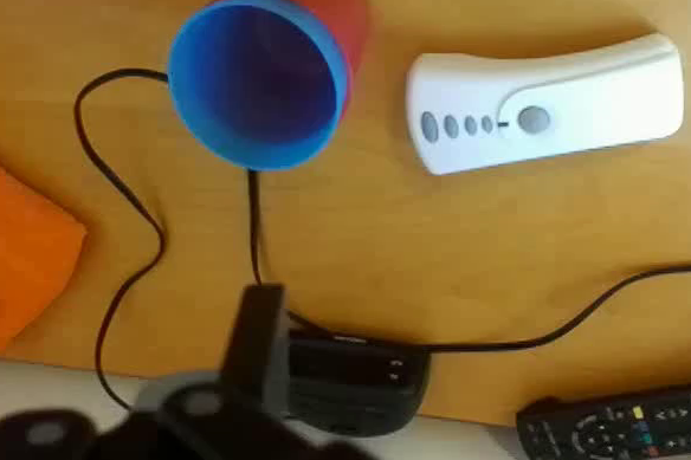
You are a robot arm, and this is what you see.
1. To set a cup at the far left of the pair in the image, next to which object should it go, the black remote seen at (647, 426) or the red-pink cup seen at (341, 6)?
The red-pink cup
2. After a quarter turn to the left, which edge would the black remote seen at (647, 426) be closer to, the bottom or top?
Top
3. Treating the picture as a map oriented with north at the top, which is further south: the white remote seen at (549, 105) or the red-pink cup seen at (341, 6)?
The white remote
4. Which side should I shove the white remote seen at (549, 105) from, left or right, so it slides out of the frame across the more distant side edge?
Right
